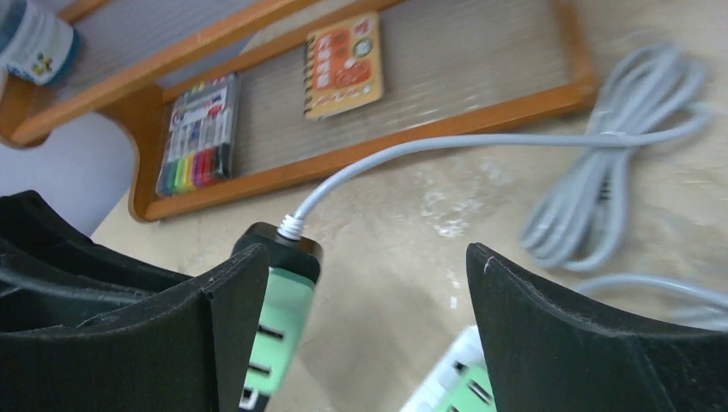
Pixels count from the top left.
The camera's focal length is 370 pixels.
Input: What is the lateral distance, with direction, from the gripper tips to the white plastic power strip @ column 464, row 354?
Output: 6.3 cm right
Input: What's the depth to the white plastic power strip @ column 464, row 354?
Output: 24.6 cm
